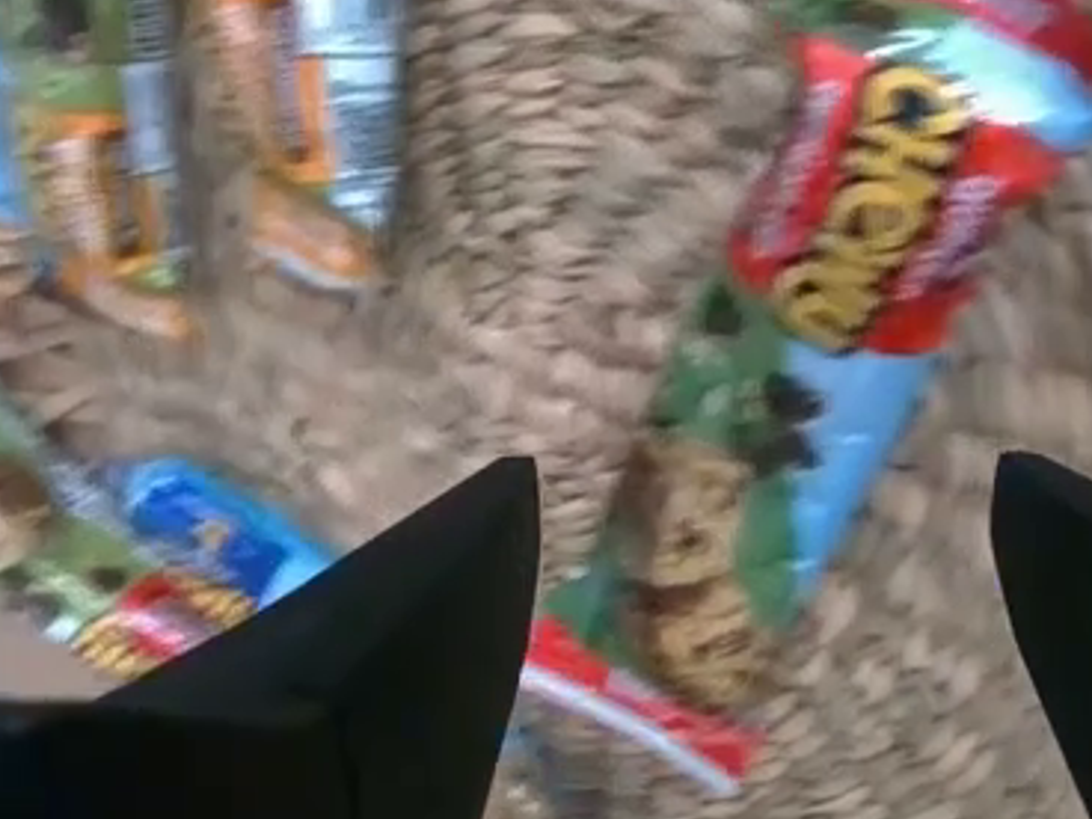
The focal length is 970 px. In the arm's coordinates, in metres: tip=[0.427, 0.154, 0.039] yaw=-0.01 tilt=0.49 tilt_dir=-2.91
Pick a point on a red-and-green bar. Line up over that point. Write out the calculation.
Red-and-green bar: at (826, 354)
Going straight down, the gripper lands at: (836, 385)
Offset right in the image ≈ -0.002 m
Offset up in the image ≈ 0.005 m
Image right, in the arm's axes = (cos(yaw), sin(yaw)) = (cos(-0.01), sin(-0.01)) = (1.000, -0.010)
Image up, in the arm's axes = (-sin(yaw), cos(yaw)) = (0.010, 1.000)
Move = offset right × image right + offset up × image up = -0.002 × (1.000, -0.010) + 0.005 × (0.010, 1.000) = (-0.002, 0.005) m
New position = tip + move = (0.427, 0.154) + (-0.002, 0.005) = (0.425, 0.159) m
Distance to move = √((-0.002)² + 0.005²) = 0.005 m
Lined up before moving (within 0.02 m)? 0.005 < 0.02, so yes
